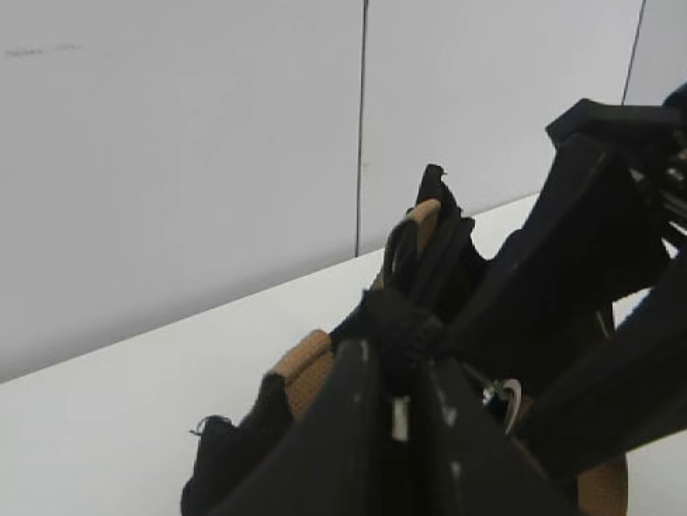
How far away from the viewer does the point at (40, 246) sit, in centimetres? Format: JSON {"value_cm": 50.4}
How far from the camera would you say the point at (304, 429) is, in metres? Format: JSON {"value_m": 0.089}
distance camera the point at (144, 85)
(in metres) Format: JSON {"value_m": 0.493}
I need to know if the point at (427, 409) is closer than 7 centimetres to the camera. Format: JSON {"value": false}
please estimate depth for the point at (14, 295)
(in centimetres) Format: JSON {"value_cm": 50.9}
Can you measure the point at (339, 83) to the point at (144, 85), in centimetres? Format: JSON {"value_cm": 17.1}
